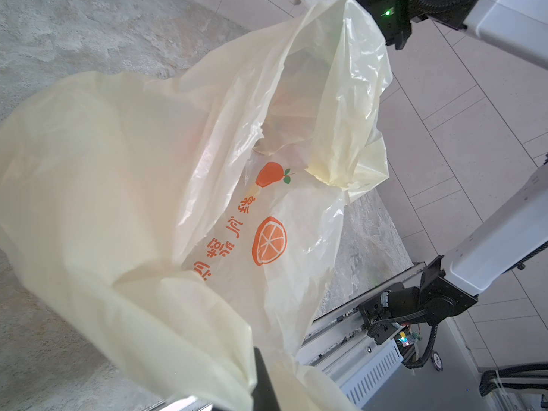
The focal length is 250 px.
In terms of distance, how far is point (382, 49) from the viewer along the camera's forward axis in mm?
162

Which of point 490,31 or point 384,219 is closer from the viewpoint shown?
point 490,31

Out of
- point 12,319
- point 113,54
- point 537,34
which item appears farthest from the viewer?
point 113,54

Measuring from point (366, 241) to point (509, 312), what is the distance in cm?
41.5

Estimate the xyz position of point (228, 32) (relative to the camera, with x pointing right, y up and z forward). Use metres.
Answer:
(-0.109, 0.376, 0.576)

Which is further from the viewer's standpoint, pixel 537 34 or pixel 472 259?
pixel 472 259

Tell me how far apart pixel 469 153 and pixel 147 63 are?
0.817 metres

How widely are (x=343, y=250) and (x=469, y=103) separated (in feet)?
1.767

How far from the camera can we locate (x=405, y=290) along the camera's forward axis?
526mm

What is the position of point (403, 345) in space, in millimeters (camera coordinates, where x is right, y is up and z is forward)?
(262, -271, 550)

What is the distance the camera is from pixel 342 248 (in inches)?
22.39

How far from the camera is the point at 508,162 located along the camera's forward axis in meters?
0.700

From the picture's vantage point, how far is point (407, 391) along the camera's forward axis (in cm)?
49.4

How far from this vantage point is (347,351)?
1.435 ft

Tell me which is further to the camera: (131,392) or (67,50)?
(67,50)

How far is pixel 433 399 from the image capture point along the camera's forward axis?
1.775 ft

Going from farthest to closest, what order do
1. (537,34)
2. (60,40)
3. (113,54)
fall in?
(113,54)
(60,40)
(537,34)

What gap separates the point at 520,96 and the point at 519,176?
0.179 metres

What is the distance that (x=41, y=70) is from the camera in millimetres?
263

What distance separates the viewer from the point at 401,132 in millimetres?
865

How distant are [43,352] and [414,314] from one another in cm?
54.6

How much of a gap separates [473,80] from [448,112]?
0.081 m

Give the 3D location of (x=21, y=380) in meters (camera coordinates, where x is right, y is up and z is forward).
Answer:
(-0.201, -0.131, 0.172)
